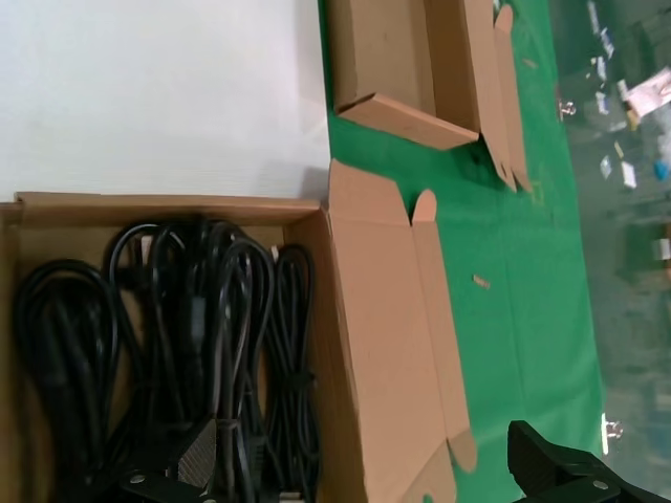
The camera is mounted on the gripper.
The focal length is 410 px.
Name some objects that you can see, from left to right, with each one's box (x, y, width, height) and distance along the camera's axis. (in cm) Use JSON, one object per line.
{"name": "brown cardboard box", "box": [0, 161, 476, 342], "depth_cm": 36.6}
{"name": "black power cable", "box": [15, 219, 306, 284], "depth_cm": 21.7}
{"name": "brown cardboard box", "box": [326, 0, 205, 190], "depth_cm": 51.9}

